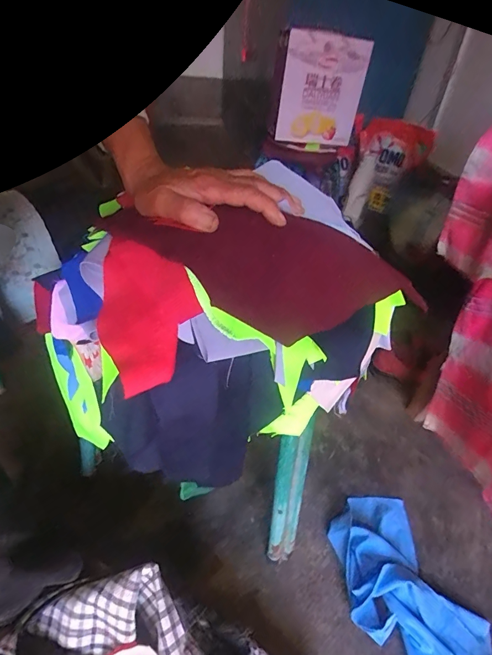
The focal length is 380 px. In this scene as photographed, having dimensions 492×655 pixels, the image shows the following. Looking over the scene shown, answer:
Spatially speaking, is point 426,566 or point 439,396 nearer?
point 426,566

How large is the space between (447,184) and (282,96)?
0.639m

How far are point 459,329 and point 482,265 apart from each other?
123 mm

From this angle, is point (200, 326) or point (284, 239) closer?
point (200, 326)

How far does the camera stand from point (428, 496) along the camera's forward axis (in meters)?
0.696

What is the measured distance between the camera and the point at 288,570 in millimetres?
598

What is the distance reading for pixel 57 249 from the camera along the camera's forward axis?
0.494 metres

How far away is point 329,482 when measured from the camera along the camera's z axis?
68.9 centimetres

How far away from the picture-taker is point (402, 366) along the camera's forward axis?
836 mm

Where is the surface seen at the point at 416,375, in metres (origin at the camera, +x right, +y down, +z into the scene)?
(0.368, 0.104, 0.823)

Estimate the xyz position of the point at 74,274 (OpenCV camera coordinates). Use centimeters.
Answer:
(-15.4, -4.7, 34.1)

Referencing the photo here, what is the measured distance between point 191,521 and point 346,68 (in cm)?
133.3

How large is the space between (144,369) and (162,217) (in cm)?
14.0

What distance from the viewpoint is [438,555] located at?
629 mm

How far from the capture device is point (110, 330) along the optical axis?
0.991 ft

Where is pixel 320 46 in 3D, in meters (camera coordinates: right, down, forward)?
(0.234, -0.877, 1.188)

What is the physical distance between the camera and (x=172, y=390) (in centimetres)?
29.8

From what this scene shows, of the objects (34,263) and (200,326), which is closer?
(200,326)

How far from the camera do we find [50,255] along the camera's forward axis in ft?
1.624

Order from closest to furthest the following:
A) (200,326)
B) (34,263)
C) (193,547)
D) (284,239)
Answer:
1. (200,326)
2. (284,239)
3. (34,263)
4. (193,547)

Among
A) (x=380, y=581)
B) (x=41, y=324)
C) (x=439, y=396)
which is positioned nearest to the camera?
(x=41, y=324)

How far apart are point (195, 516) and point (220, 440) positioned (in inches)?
15.41

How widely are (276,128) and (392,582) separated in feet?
4.270
